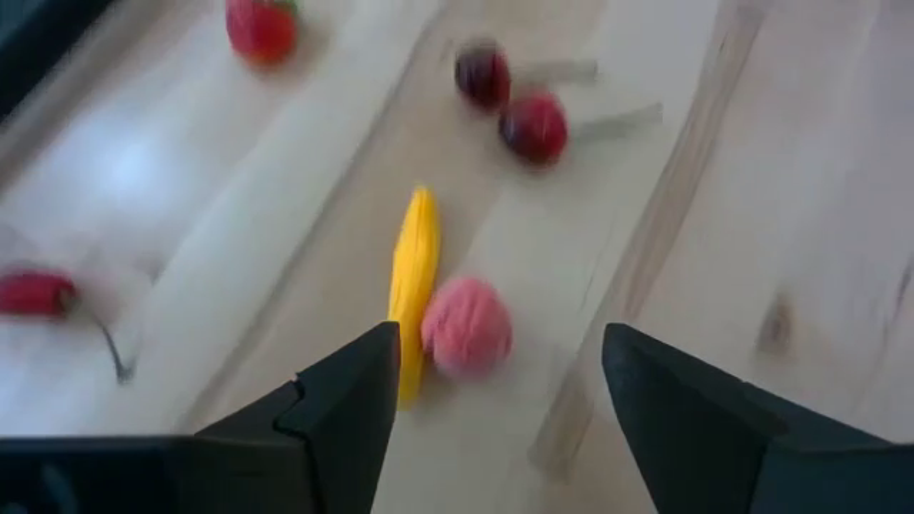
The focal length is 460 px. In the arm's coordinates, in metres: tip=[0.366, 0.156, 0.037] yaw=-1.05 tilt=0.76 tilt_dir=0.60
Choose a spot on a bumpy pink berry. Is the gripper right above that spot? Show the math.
Bumpy pink berry: at (467, 327)
Going straight down, the gripper lands at: (503, 359)
Error right in the image ≈ -0.009 m
Error up in the image ≈ 0.008 m
Image right, in the arm's axes = (cos(yaw), sin(yaw)) = (cos(-1.05), sin(-1.05)) = (0.498, -0.867)
Image up, in the arm's axes = (-sin(yaw), cos(yaw)) = (0.867, 0.498)
Move = error right * image right + error up * image up = -0.009 * (0.498, -0.867) + 0.008 * (0.867, 0.498) = (0.002, 0.012) m
Goal = tip + move = (0.366, 0.156) + (0.002, 0.012) = (0.368, 0.168) m
Distance to move = sqrt(0.002^2 + 0.012^2) = 0.012 m
Lined up (within 0.02 m)? 0.012 < 0.02, so yes
